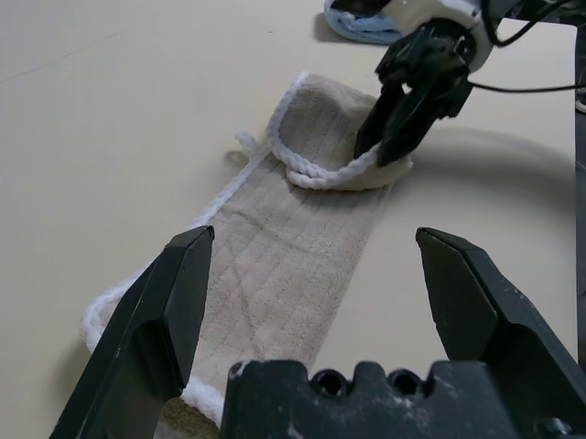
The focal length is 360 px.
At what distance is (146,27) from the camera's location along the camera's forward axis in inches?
19.48

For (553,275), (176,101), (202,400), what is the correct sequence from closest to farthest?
1. (202,400)
2. (553,275)
3. (176,101)

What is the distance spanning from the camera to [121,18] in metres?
0.512

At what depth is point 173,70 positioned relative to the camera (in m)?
0.420

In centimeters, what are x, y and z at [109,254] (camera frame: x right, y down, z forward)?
(-12.6, 2.3, 24.8)

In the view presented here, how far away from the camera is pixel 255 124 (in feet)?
1.164

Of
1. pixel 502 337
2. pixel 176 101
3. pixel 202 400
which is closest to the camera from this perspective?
pixel 502 337

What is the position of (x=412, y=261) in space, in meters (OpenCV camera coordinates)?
(0.084, 0.028, 0.255)

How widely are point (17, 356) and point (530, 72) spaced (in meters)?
0.589

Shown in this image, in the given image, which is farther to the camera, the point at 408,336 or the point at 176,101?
the point at 176,101

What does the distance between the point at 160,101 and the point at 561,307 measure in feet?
1.276

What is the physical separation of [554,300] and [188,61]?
435 millimetres

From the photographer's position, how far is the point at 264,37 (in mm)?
489

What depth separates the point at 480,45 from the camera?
0.929 ft

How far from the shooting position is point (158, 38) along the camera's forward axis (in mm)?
475

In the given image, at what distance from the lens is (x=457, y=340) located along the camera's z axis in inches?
3.73

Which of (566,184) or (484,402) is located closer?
(484,402)

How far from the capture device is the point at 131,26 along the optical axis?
0.495 m

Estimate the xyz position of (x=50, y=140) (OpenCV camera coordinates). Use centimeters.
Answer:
(-22.0, -7.4, 32.7)

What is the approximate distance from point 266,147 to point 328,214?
3.47 inches

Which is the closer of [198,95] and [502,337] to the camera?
[502,337]

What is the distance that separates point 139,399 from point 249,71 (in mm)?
411

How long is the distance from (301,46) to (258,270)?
1.165 feet
